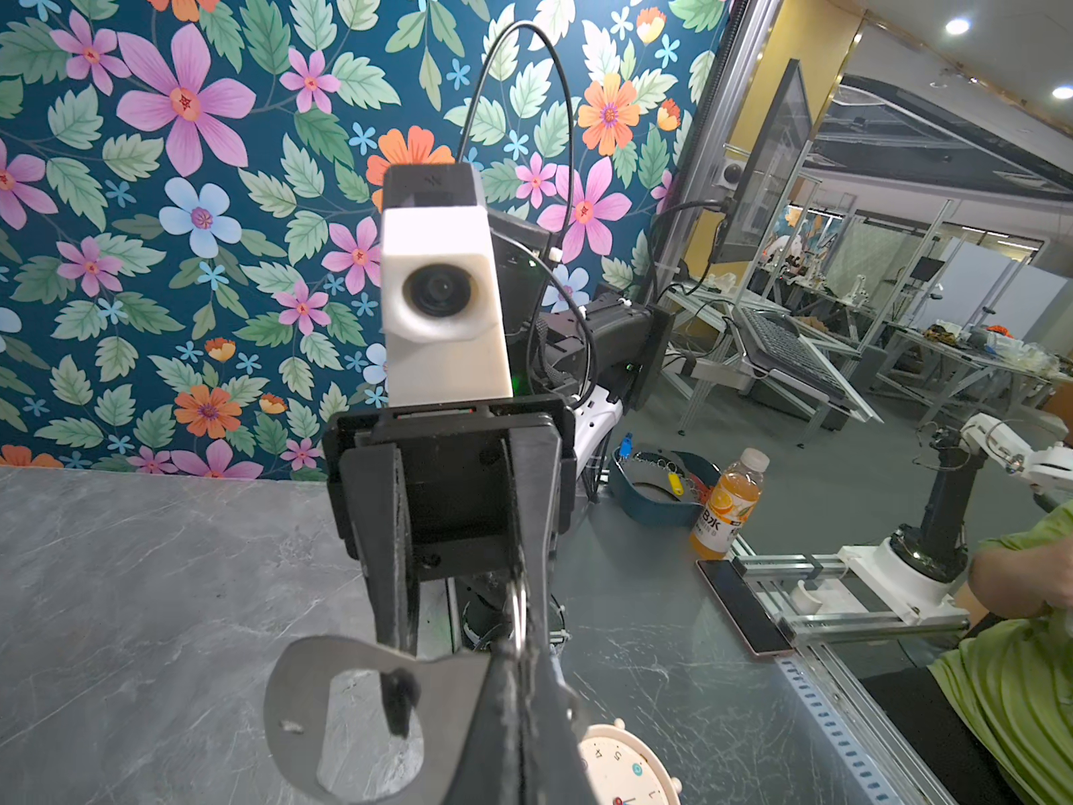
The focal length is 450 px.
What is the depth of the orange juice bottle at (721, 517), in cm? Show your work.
Actual span ≈ 20.4 cm
Edge pixels: (699, 555), (761, 452)
Span in the image = √((761 − 699)² + (555 − 452)²) = 120 px
Distance from the camera = focal length × actual span / span in the image = 450 × 20.4 / 120 = 76.5 cm
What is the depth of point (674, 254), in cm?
70.5
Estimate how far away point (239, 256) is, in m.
0.60
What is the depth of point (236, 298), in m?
0.62
